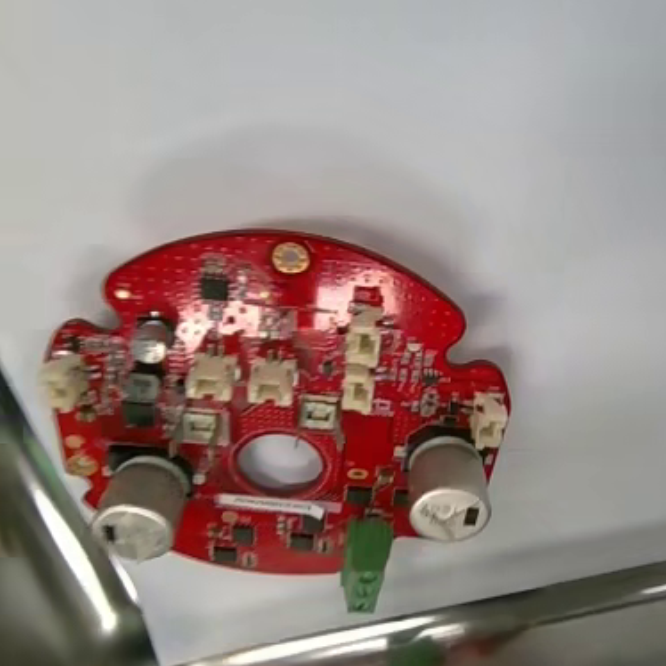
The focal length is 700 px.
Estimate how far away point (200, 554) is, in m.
0.165
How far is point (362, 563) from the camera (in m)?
0.153
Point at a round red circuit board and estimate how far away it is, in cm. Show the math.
Pixel: (282, 412)
Edge pixels: (46, 359), (496, 460)
Apparent span = √((496 − 46)² + (460 − 359)²) = 461 px
Real span ≈ 9.1 cm
Depth = focal length × real span / apparent span = 700 × 9.1 / 461 = 13.8 cm
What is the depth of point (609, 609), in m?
0.170
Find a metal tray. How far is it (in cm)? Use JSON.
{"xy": [581, 602], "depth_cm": 17.2}
